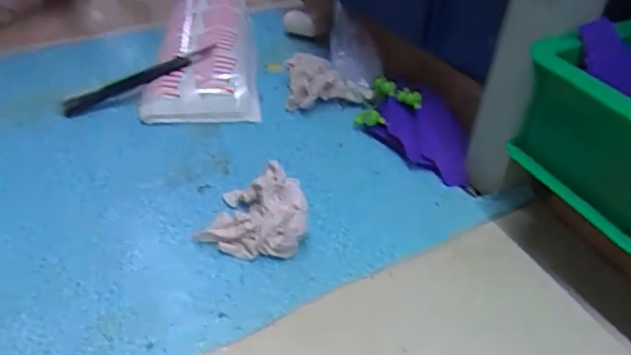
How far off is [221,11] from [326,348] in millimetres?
396

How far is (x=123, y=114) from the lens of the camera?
18.78 inches

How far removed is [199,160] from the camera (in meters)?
0.436

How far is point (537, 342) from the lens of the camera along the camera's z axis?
313 mm

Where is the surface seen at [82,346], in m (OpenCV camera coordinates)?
(-0.134, 0.098, 0.304)

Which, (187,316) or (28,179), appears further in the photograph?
(28,179)

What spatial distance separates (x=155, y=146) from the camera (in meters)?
0.447

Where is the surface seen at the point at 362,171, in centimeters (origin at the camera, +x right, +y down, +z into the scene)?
(3.9, -0.5, 42.8)

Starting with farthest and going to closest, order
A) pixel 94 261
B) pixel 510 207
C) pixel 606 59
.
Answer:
pixel 510 207 → pixel 94 261 → pixel 606 59

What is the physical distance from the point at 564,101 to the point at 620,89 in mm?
38

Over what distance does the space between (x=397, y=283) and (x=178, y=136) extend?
0.232 meters

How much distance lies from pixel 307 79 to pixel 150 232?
0.198m

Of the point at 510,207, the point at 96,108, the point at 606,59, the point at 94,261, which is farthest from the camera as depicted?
the point at 96,108

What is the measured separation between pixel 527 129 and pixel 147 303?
0.883 feet

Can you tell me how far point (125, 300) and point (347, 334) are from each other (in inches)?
5.56

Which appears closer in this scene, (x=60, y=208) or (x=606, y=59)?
(x=606, y=59)

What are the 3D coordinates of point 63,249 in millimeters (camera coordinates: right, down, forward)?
(-172, 49, 358)

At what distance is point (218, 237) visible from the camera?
35.8 cm

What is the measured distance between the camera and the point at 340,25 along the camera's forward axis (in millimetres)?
515

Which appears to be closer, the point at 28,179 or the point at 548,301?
the point at 548,301

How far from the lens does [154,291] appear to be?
33.5cm

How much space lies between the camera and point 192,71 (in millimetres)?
501

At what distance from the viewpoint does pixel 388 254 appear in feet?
1.209
